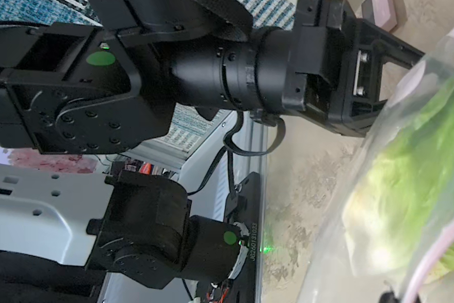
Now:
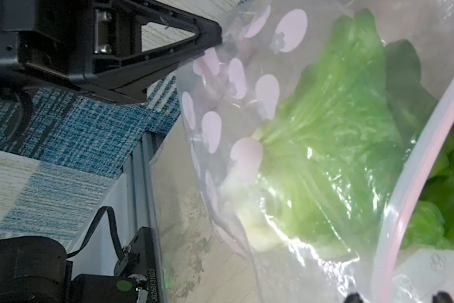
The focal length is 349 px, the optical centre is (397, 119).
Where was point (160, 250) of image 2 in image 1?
[264, 206]
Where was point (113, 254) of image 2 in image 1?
[228, 179]
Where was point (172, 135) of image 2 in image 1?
hidden
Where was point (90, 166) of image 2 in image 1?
hidden
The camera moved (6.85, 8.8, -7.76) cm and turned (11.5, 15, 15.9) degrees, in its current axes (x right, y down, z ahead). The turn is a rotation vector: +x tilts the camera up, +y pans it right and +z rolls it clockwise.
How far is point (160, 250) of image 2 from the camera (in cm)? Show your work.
Match in image 1: (264, 206)
Lens distortion: small, but non-square pixels can throw off triangulation
Depth ≈ 43.0 cm
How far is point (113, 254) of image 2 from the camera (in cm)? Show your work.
Match in image 1: (228, 179)
Lens distortion: small, but non-square pixels can throw off triangulation
Depth ≈ 49.7 cm
